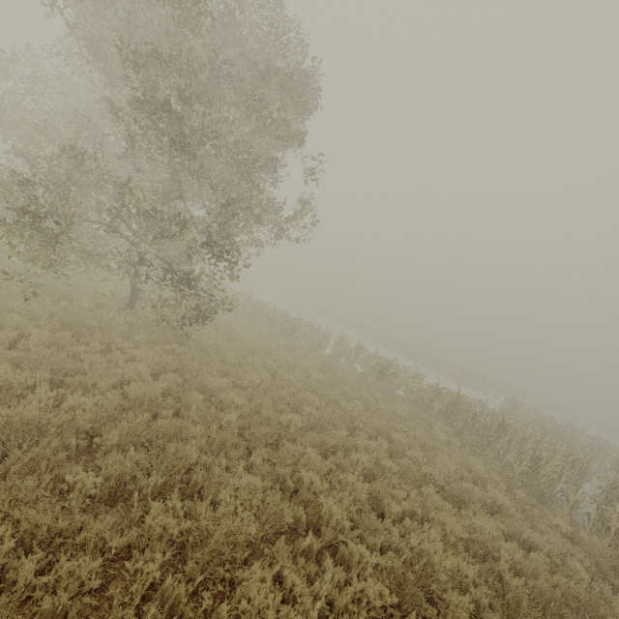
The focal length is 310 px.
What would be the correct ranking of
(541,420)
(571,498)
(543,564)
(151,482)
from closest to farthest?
(151,482)
(543,564)
(571,498)
(541,420)

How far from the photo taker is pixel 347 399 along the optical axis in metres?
12.7

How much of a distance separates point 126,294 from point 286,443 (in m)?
10.4

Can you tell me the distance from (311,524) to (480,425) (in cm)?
1107

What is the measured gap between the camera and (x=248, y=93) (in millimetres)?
8766

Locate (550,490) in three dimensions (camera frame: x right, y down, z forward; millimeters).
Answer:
(7870, 5914, 10094)

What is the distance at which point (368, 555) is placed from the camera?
15.2 ft

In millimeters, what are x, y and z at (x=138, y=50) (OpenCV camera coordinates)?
(-3639, -5515, 6598)

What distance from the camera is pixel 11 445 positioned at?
14.4 feet

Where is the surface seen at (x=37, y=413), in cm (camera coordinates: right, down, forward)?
(-390, 149, 444)

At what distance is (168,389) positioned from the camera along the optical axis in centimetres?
735

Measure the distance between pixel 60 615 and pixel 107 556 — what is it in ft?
1.92

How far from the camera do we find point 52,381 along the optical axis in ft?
20.6

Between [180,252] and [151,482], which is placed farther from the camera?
[180,252]

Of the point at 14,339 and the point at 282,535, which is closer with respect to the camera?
the point at 282,535

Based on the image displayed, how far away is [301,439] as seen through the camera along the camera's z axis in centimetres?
744

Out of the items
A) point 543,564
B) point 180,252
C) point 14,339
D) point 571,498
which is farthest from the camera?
point 180,252

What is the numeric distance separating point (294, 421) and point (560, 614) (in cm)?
575

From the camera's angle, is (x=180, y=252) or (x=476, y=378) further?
(x=476, y=378)

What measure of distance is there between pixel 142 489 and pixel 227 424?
2.39 meters
